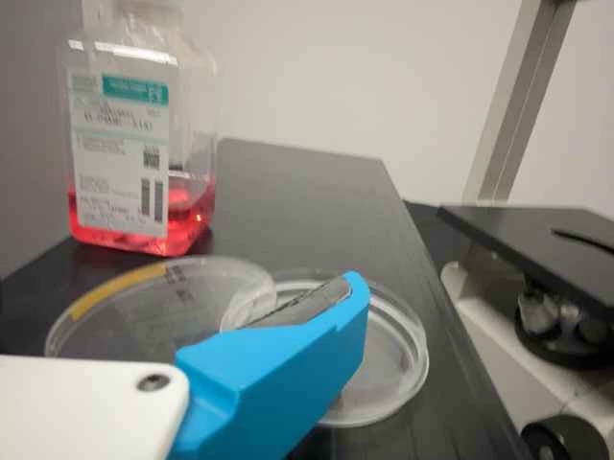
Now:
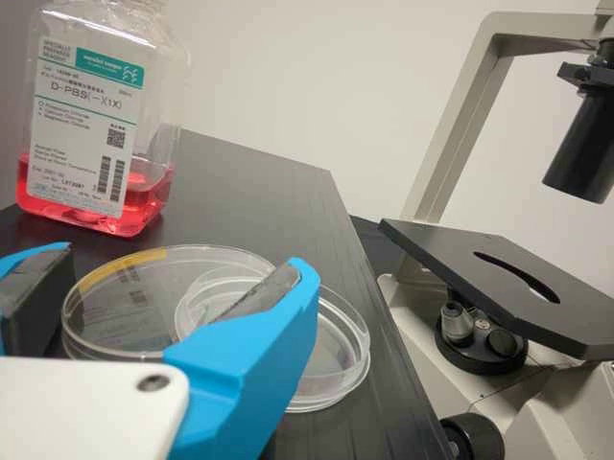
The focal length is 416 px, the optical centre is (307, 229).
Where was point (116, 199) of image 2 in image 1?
[160, 220]
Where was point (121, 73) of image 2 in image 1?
[146, 94]
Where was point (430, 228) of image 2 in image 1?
[496, 211]
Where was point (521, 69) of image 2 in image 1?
[584, 16]
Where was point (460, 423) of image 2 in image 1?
[553, 427]
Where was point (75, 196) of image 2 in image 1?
[122, 222]
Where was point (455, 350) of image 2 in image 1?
[539, 343]
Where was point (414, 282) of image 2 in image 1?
[486, 269]
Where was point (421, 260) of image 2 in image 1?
[489, 247]
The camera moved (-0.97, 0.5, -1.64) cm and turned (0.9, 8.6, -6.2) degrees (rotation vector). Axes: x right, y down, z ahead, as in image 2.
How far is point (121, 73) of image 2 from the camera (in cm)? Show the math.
In image 1: (146, 94)
Lens distortion: small
With the camera's turn undone = (146, 94) rotated by (-0.9, -8.6, 6.2) degrees = (87, 71)
Shift in x = 87 − 121 = -34 px
Pixels from centre = 87 − 307 = -220 px
Depth = (focal length × move right − pixels from centre × move ahead) / shift = (416 × (-0.97) − (-220) × (-1.64)) / (-34) = (-403.52 − 360.8) / (-34) = -764.32 / (-34) = 22.5 cm
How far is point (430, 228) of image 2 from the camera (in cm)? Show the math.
In image 1: (496, 211)
Lens distortion: small
With the camera's turn undone = (496, 211) rotated by (-0.9, -8.6, 6.2) degrees = (425, 234)
Shift in y = 234 − 228 = 6 px, too small to triangulate
Depth ≈ 41.4 cm
